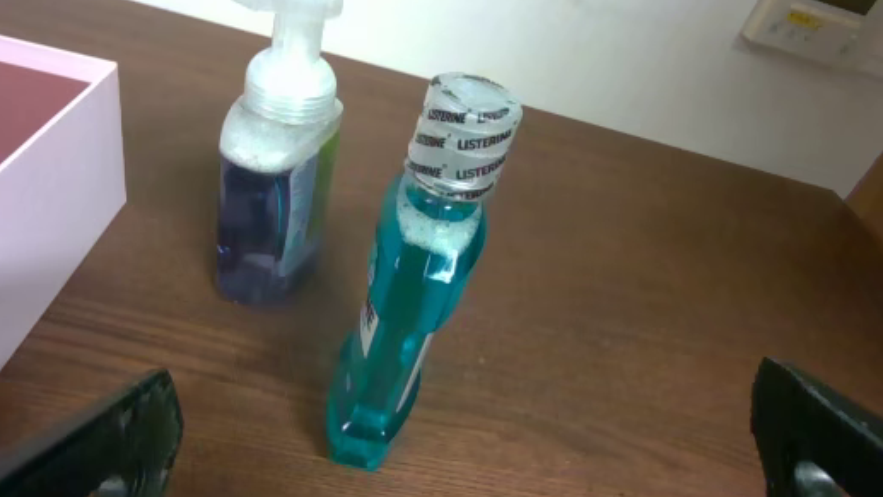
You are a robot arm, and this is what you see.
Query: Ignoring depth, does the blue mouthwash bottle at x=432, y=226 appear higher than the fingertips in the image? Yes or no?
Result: Yes.
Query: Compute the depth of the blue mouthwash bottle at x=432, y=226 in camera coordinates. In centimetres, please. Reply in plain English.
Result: Looks like 18.5 centimeters.
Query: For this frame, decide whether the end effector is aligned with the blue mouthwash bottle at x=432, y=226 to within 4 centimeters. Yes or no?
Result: Yes.
